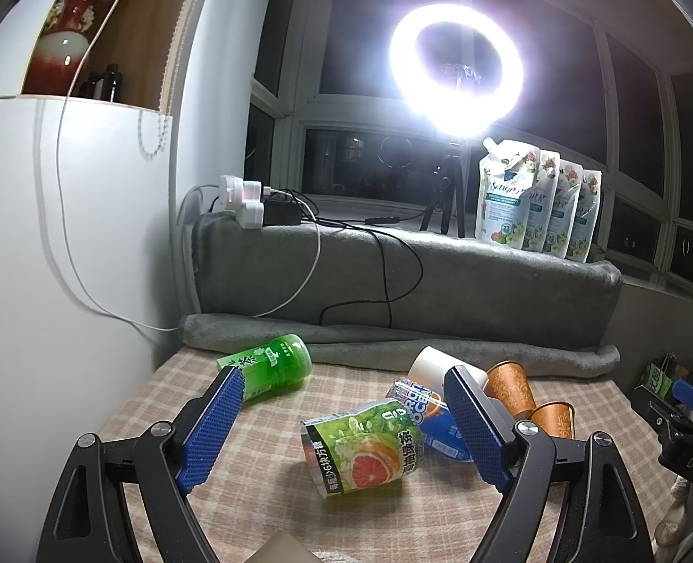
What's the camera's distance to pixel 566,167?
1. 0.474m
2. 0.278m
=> 1
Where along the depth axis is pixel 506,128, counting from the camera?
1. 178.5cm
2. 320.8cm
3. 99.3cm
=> 3
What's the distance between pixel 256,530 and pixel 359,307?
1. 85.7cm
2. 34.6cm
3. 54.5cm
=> 2
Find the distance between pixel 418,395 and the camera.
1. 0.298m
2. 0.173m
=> 1
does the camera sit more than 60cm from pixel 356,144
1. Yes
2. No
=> 1
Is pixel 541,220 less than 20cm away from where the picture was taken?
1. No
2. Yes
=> 1
